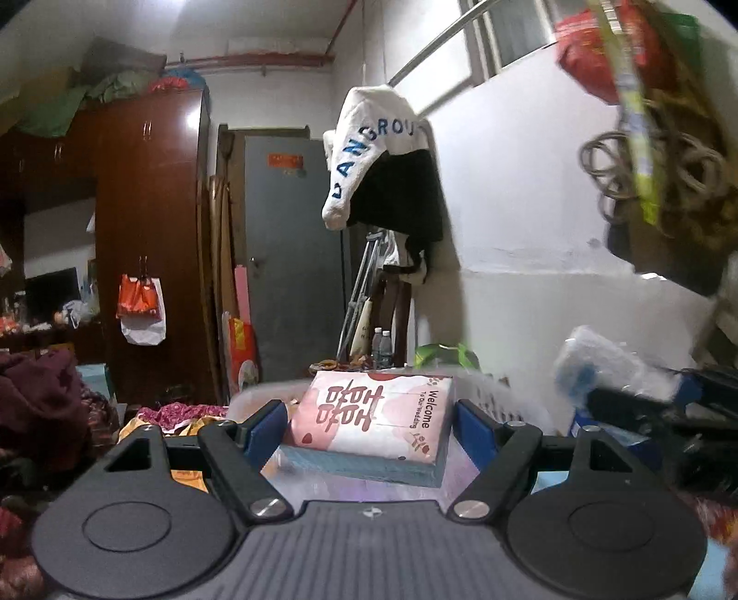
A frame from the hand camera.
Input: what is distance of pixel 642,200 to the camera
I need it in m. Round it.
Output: 0.35 m
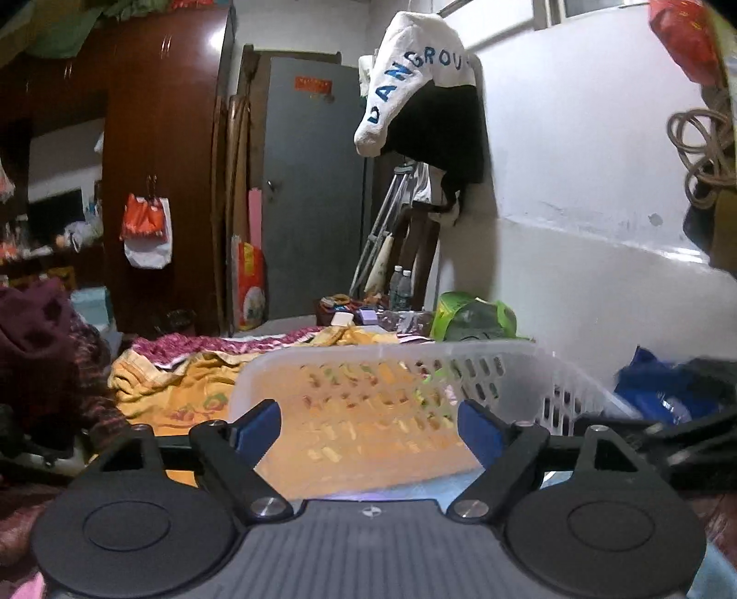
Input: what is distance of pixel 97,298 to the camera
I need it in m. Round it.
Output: 1.64 m
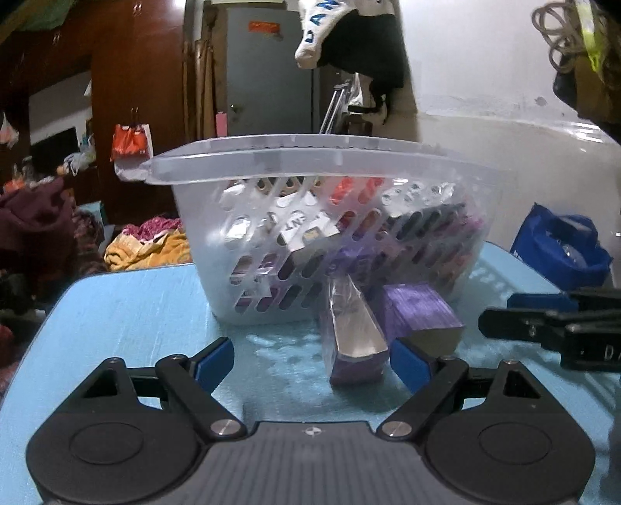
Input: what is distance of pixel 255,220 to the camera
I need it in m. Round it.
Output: 0.17 m
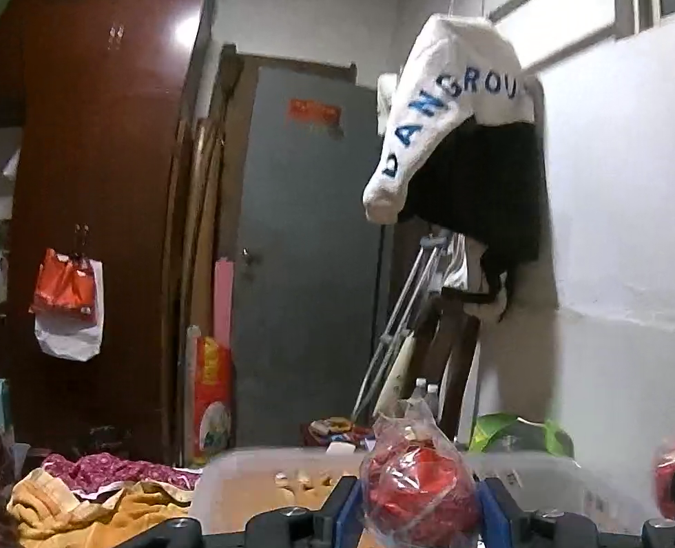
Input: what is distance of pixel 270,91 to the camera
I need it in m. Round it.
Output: 2.56 m
